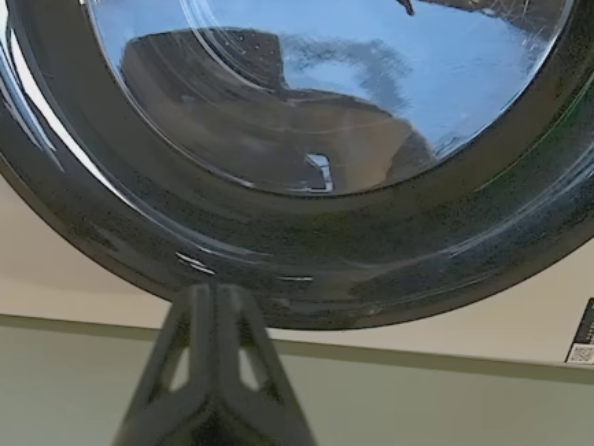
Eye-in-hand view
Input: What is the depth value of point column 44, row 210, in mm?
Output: Around 446 millimeters.
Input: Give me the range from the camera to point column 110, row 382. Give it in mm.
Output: Around 607 millimeters.
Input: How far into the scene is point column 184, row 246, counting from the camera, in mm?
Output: Around 472 millimeters.
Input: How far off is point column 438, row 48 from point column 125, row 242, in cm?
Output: Around 25 centimeters.
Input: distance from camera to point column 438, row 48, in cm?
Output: Around 44 centimeters.
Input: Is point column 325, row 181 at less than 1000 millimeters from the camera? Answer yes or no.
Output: Yes.
